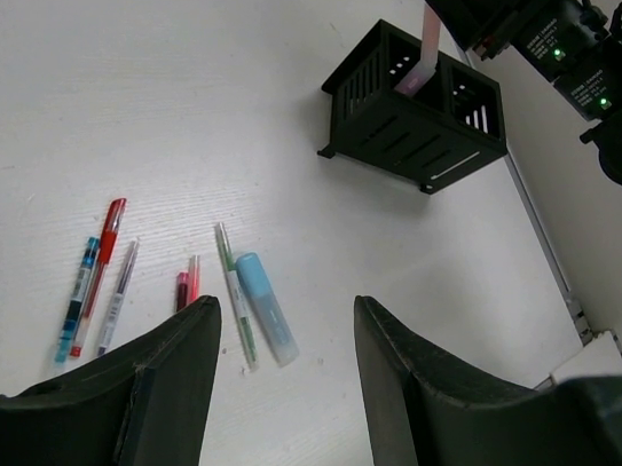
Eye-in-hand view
Range to pixel column 600, row 186 in mm? -> 715 mm
Where along the depth axis is the blue highlighter seen at column 267, row 306, counting from the camera in mm? -> 451 mm
Which of pixel column 319, row 233 or pixel column 44, row 123 is the shorter distance from the camera? -> Pixel column 44, row 123
